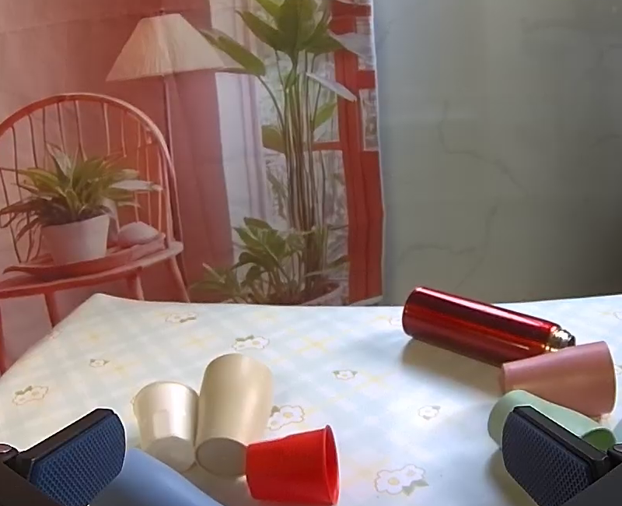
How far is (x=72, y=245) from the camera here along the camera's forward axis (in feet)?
3.41

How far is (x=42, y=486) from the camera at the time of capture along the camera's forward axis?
8.9cm

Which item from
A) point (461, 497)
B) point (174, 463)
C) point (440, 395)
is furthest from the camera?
point (440, 395)

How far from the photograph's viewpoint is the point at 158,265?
1138 mm

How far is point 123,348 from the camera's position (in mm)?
680

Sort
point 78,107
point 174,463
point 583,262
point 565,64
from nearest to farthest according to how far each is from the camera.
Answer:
point 174,463 < point 78,107 < point 565,64 < point 583,262

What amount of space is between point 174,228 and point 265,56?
1.269 feet

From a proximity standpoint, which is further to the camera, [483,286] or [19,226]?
[483,286]

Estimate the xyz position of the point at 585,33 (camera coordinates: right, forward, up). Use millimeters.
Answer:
(727, 1348, 589)

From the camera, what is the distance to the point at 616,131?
142.0 cm

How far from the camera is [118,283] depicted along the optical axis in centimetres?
110.6

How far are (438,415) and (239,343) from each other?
261mm

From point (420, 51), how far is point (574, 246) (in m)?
0.70

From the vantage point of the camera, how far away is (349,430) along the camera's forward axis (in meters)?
0.51

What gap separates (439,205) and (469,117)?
253mm

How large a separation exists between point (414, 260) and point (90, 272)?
89.6cm

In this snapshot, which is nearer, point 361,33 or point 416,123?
point 361,33

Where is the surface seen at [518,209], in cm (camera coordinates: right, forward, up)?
(57.2, 153.4, 12.2)

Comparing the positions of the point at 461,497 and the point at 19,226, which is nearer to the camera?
the point at 461,497

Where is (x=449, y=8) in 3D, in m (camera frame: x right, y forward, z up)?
(0.354, 1.373, 0.630)

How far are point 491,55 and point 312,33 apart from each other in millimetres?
537

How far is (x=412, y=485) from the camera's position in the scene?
0.43 m

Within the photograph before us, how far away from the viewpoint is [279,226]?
1.23 metres
